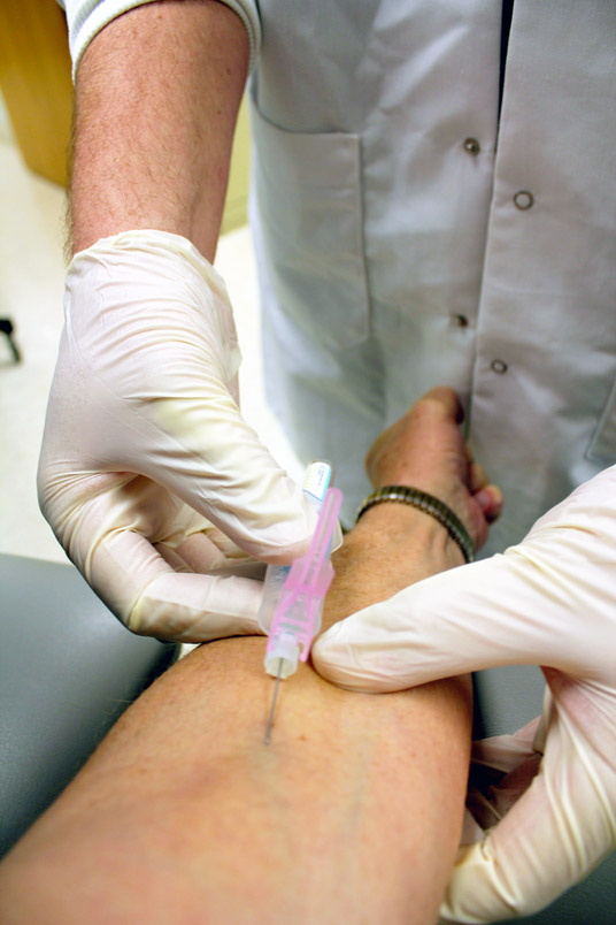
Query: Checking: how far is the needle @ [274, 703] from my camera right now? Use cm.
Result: 28.5
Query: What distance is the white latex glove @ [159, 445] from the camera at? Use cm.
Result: 31.7
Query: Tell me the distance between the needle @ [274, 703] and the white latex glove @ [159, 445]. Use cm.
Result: 10.2
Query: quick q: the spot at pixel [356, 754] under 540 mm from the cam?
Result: Yep.
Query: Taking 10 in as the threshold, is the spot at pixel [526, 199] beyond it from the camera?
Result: Yep.
